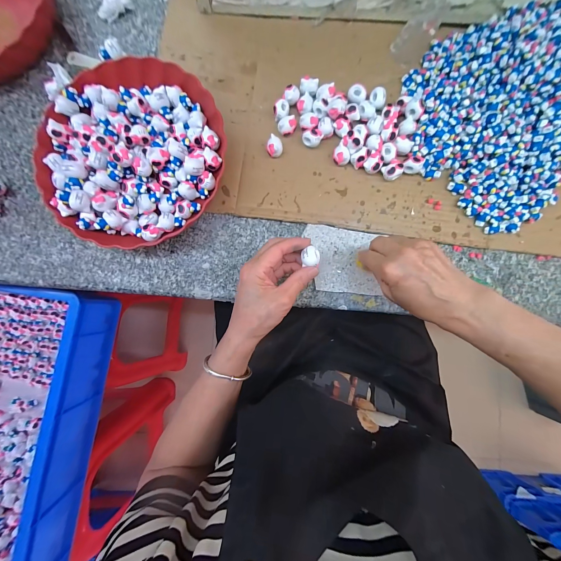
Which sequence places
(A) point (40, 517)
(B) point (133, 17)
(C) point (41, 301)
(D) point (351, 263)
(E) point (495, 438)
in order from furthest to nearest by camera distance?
1. (E) point (495, 438)
2. (C) point (41, 301)
3. (A) point (40, 517)
4. (B) point (133, 17)
5. (D) point (351, 263)

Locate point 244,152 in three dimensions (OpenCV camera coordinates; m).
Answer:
(-0.053, -0.185, 0.359)

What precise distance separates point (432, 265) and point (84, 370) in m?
0.649

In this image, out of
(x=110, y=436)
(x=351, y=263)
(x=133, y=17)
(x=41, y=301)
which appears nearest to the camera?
(x=351, y=263)

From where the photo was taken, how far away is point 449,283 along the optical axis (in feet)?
0.771

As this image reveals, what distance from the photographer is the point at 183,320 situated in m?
0.979

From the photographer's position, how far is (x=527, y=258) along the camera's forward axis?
1.140 ft

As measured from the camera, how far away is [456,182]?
0.340 meters

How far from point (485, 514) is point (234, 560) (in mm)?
174

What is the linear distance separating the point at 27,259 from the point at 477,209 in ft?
2.061

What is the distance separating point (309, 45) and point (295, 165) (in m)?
0.188

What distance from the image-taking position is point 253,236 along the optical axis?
13.94 inches

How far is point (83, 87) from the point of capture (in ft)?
1.055

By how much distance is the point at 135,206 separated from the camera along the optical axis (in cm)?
31.6

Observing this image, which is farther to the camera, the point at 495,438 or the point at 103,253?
the point at 495,438

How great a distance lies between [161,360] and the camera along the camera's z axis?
899mm

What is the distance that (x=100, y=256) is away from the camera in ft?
1.154

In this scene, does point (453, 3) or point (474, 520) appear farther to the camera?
point (453, 3)

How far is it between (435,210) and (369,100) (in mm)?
179

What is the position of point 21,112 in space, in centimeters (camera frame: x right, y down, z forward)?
(-38.1, -24.7, 36.4)

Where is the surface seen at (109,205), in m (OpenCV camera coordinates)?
(-0.217, -0.095, 0.315)

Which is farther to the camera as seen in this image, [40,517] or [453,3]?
[40,517]

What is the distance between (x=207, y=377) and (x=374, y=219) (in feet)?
0.973
